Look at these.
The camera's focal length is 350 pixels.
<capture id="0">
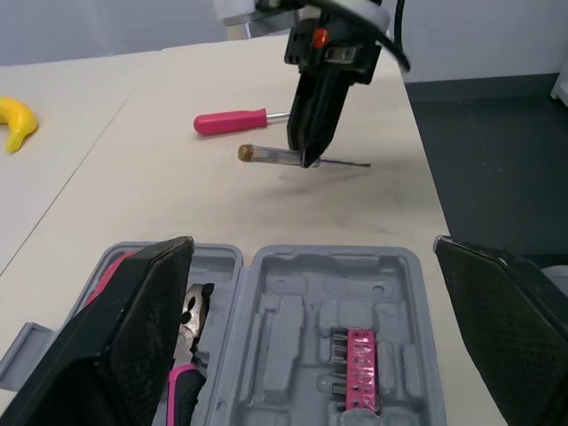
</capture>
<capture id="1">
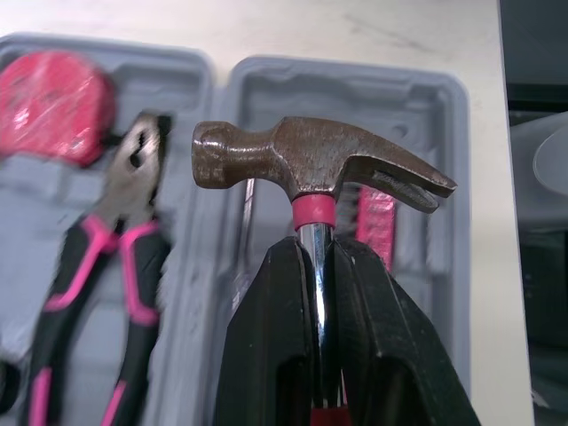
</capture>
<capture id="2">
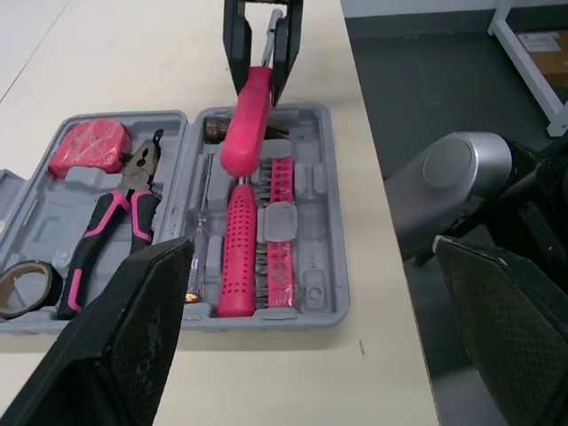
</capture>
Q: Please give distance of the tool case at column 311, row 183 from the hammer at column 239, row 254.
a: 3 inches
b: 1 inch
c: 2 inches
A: a
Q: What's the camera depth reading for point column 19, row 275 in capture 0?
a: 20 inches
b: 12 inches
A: b
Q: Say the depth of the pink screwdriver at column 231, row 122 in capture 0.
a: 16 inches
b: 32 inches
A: a
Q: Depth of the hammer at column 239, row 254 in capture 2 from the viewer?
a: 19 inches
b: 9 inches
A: b
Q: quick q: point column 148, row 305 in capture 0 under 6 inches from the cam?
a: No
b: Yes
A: b
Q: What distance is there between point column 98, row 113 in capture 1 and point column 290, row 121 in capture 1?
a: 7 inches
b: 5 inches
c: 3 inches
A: b
